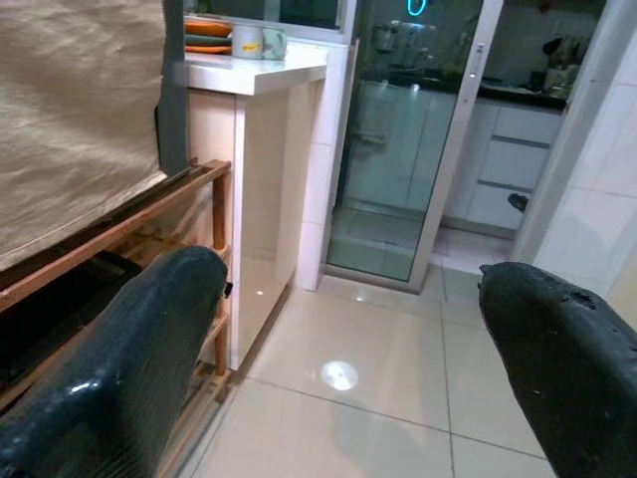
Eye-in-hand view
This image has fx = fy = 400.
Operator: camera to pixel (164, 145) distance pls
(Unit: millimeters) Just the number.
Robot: 562
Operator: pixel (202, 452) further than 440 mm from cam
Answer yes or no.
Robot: Yes
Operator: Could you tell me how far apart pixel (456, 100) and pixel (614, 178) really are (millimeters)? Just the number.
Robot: 484
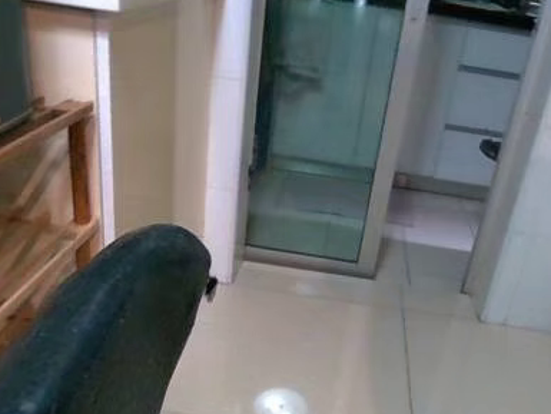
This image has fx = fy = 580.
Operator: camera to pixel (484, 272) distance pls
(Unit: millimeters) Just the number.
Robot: 1411
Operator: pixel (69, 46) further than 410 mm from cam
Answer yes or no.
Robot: Yes
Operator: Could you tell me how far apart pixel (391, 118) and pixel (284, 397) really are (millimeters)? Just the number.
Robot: 706
